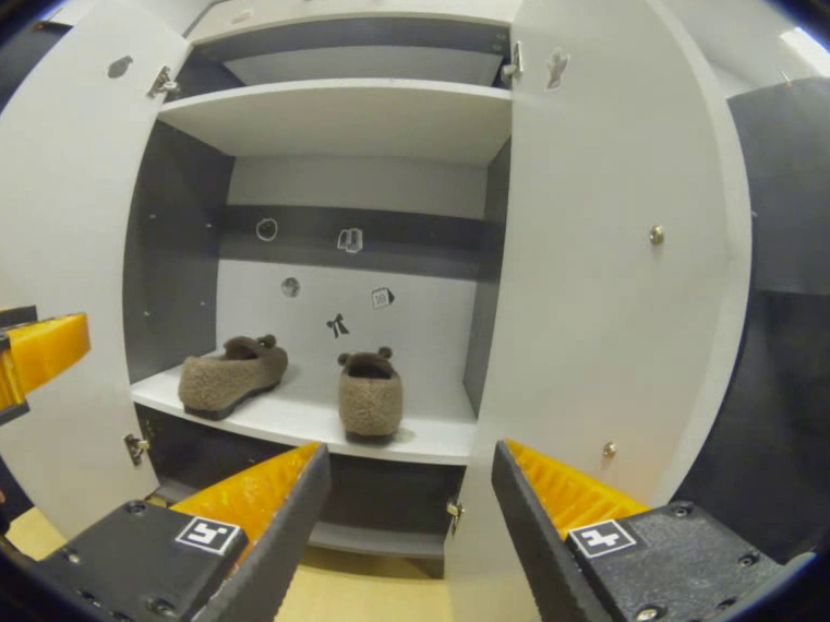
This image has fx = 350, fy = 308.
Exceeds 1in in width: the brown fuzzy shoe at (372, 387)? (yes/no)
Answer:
yes
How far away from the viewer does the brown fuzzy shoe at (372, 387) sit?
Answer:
35.3cm
